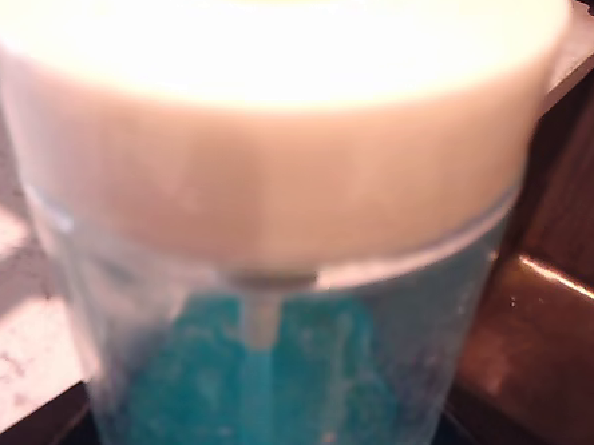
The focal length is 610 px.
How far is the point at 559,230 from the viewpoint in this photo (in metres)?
0.544

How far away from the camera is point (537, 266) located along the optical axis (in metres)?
0.571

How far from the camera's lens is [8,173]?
222 mm

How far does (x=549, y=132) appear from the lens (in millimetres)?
481

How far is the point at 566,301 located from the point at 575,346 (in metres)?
0.048

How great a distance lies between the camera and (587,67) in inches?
16.47

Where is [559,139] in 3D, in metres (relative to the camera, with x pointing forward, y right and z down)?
(0.500, 0.205, -0.065)

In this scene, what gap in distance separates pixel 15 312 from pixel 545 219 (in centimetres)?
48.0

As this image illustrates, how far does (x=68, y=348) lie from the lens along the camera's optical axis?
165 millimetres

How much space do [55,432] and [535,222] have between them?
1.718 feet

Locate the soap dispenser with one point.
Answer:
(272,263)

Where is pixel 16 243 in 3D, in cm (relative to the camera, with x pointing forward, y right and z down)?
(19.4, -9.2, 0.7)

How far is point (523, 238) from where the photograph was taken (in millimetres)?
567

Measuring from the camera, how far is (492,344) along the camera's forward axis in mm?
511
